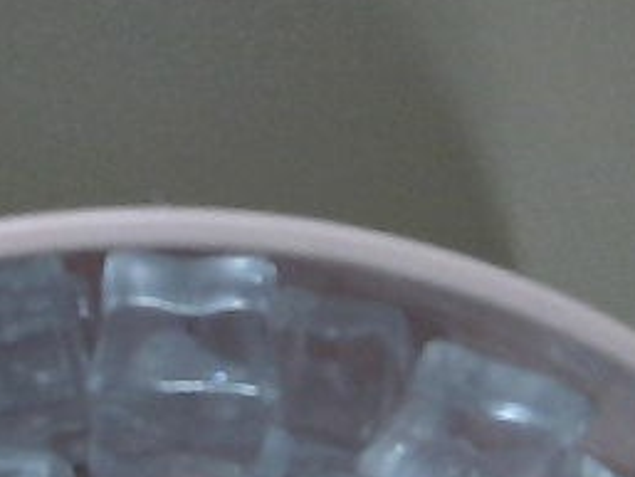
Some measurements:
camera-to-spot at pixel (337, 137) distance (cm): 21.2
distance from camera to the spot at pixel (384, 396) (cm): 15.6
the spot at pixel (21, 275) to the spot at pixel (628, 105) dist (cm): 13.2
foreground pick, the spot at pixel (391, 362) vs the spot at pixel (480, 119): spot at pixel (391, 362)
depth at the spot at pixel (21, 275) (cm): 13.3
